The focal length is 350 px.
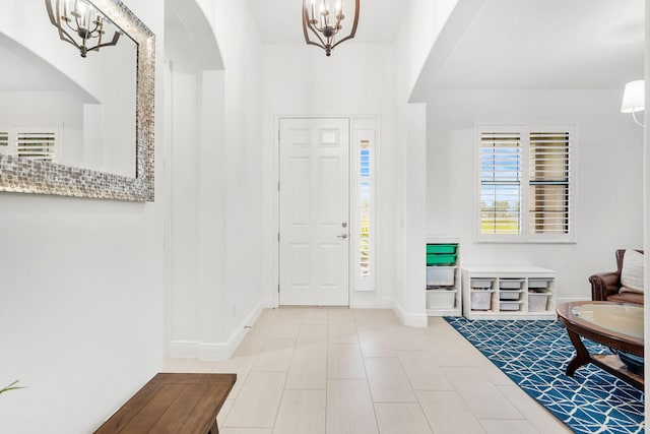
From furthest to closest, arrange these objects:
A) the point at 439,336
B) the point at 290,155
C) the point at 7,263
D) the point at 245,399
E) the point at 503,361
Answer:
1. the point at 290,155
2. the point at 439,336
3. the point at 503,361
4. the point at 245,399
5. the point at 7,263

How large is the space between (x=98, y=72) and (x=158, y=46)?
0.51 metres

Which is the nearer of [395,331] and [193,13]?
[193,13]

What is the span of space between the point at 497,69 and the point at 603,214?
2418 millimetres

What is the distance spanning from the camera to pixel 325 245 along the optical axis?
4387 millimetres

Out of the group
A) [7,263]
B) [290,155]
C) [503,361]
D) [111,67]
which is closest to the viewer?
[7,263]

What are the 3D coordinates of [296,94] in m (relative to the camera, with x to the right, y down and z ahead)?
(-0.36, -1.52, 4.36)

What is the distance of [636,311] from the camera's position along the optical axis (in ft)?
8.43

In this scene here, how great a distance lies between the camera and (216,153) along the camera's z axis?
9.22 ft

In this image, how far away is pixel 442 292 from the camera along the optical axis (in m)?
4.12

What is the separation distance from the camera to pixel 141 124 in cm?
138

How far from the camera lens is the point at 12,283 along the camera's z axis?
83 cm

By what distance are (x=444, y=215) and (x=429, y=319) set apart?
1.36m

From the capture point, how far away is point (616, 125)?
457 cm

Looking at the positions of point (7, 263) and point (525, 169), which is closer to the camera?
point (7, 263)

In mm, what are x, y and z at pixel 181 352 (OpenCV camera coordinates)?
(-1169, 1098, 2869)

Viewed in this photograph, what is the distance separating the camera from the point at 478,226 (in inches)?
179

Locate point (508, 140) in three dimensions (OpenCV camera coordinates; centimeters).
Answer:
(238, -99, 457)

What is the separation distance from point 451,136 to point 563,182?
1.57m

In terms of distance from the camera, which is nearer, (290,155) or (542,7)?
(542,7)

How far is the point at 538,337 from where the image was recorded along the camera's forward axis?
134 inches

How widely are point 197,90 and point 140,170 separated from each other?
1.75m

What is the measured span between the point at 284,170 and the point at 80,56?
335 centimetres
